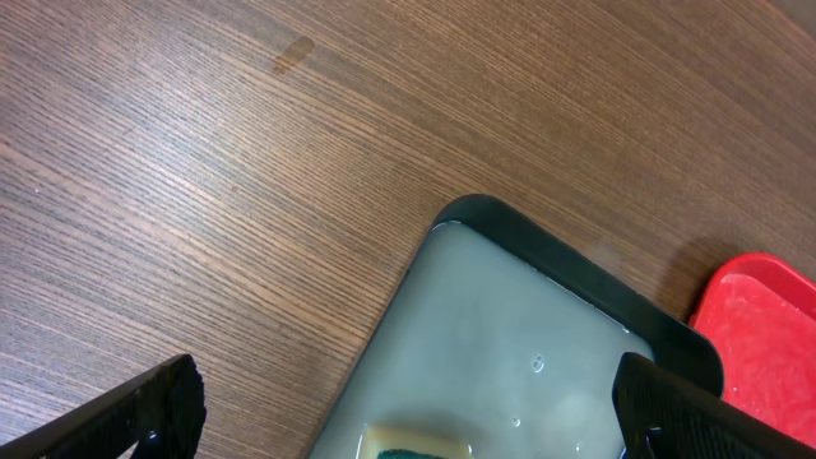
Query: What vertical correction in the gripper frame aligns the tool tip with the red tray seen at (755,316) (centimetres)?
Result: It's 10.7 cm down in the gripper's frame.
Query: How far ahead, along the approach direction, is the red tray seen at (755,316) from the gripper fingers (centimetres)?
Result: 15.9 cm along the approach axis.
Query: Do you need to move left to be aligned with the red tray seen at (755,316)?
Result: no
